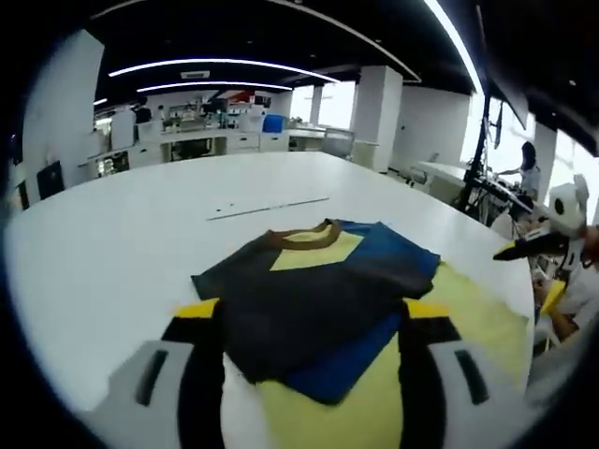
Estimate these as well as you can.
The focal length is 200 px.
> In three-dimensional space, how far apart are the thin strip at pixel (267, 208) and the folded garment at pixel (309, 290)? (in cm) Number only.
23.7
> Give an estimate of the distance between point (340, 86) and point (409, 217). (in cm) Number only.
599.7
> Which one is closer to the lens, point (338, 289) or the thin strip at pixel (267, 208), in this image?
point (338, 289)
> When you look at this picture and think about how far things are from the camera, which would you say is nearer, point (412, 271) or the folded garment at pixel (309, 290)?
folded garment at pixel (309, 290)
